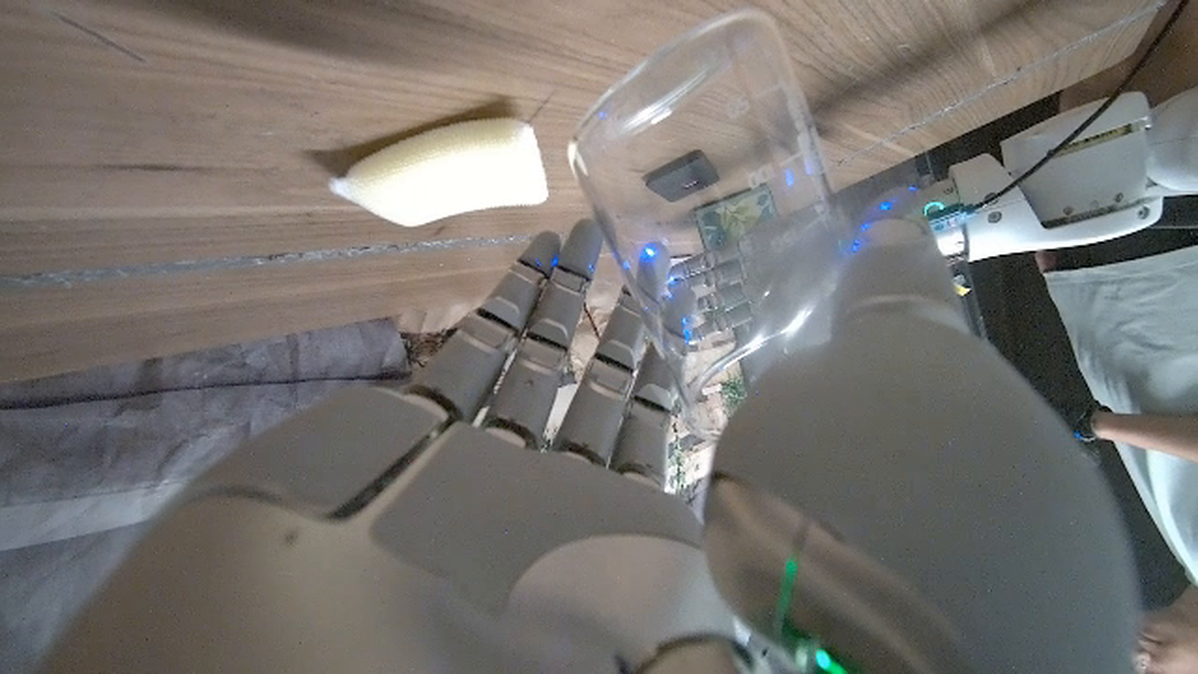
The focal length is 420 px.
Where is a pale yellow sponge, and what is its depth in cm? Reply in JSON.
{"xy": [446, 169], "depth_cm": 21.7}
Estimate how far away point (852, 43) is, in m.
0.26
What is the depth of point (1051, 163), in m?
0.28
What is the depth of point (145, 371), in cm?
42.2
